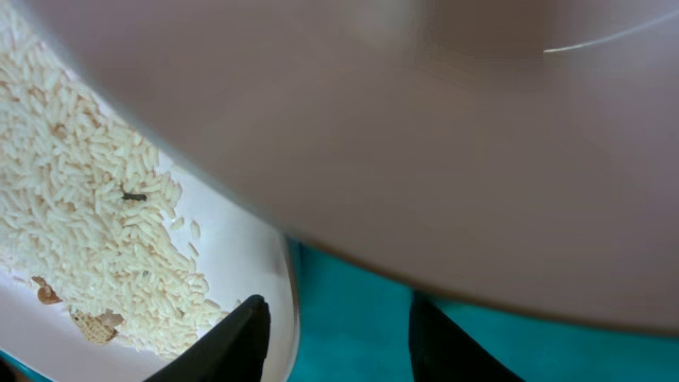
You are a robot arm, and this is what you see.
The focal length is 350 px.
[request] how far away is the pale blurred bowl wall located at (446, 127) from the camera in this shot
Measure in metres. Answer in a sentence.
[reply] The pale blurred bowl wall located at (446, 127) lies at roughly 0.085 m from the camera.
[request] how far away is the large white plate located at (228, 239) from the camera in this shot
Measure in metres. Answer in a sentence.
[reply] The large white plate located at (228, 239) lies at roughly 0.112 m from the camera.
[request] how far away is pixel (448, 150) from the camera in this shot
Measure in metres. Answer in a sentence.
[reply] Pixel (448, 150) lies at roughly 0.086 m from the camera.
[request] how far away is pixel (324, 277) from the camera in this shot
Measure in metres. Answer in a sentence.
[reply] Pixel (324, 277) lies at roughly 0.112 m from the camera.
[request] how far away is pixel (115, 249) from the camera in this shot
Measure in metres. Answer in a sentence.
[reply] Pixel (115, 249) lies at roughly 0.119 m from the camera.
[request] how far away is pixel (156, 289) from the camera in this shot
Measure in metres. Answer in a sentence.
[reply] Pixel (156, 289) lies at roughly 0.124 m from the camera.
